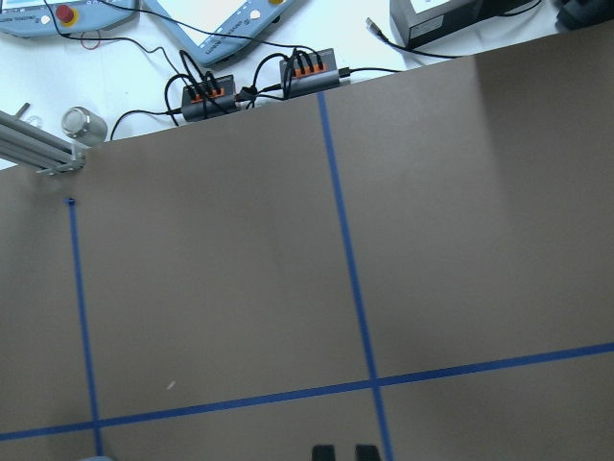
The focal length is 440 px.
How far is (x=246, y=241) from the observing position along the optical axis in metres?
0.615

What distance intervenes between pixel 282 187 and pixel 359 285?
0.559ft

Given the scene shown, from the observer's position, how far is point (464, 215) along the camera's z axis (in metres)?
0.568

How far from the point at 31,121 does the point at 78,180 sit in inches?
10.13

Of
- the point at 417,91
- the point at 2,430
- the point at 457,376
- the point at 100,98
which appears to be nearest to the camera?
the point at 457,376

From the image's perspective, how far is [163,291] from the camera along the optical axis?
62.6 centimetres

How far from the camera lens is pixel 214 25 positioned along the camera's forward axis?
0.762 m

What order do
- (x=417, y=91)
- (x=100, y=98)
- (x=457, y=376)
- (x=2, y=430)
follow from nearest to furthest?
(x=457, y=376)
(x=417, y=91)
(x=2, y=430)
(x=100, y=98)

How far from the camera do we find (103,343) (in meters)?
0.631

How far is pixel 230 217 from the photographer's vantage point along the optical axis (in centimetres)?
62.3

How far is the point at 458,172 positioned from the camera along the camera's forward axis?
0.577 metres

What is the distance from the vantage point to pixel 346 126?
611 mm

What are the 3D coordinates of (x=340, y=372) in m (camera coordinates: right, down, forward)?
(0.041, 0.183, 0.568)

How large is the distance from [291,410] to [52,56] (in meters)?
0.774

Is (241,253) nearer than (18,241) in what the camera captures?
Yes

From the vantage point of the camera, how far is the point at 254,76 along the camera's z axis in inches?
28.46

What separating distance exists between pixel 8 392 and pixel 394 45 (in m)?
0.794

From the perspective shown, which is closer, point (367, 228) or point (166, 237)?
point (367, 228)

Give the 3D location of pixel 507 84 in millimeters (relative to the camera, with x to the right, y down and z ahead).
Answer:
(262, -189, 580)

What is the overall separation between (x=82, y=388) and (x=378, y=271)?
17.61 inches

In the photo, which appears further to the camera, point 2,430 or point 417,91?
point 2,430

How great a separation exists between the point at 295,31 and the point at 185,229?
39.0cm

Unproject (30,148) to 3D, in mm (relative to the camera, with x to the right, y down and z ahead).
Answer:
(-364, -106, 580)
